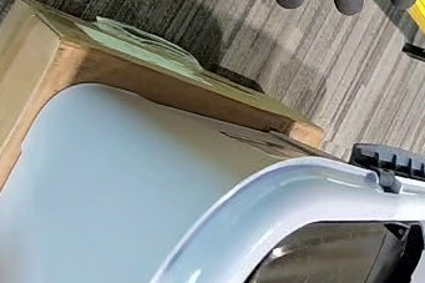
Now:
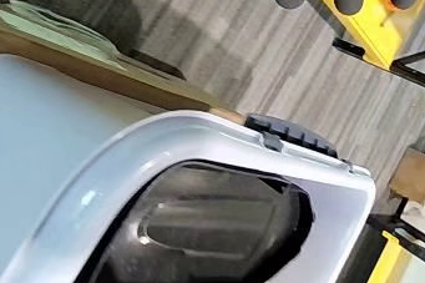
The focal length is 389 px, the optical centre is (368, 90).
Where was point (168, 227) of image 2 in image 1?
[279, 279]
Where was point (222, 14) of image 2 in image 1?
[297, 23]
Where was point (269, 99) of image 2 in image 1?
[343, 109]
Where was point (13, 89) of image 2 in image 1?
[103, 111]
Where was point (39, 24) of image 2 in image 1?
[125, 40]
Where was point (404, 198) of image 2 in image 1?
out of view
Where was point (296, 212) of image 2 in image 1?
[402, 243]
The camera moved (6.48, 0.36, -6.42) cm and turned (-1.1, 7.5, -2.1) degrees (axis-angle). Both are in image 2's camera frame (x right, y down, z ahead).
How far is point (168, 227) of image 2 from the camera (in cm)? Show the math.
Match in image 1: (279, 279)
Lens distortion: small
With the camera's turn undone = (279, 279) rotated by (1.1, -7.5, 2.1) degrees = (217, 273)
Shift in x = 217 - 168 = 49 px
Pixels from centre = 217 - 368 = -151 px
Depth = (focal length · move right - pixels from centre · move ahead) / shift = (389 · 6.48 - (-151) · (-6.42)) / 49 = (2520.72 - 969.42) / 49 = 1551.3 / 49 = 31.7 cm
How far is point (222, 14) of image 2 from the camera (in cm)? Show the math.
Match in image 1: (297, 23)
Lens distortion: small
With the camera's turn undone = (297, 23) rotated by (1.1, -7.5, 2.1) degrees = (245, 9)
Shift in x = 245 - 222 = 23 px
Pixels from centre = 245 - 368 = -123 px
Depth = (focal length · move right - pixels from centre · move ahead) / shift = (389 · 6.48 - (-123) · (-6.42)) / 23 = (2520.72 - 789.66) / 23 = 1731.06 / 23 = 75.3 cm
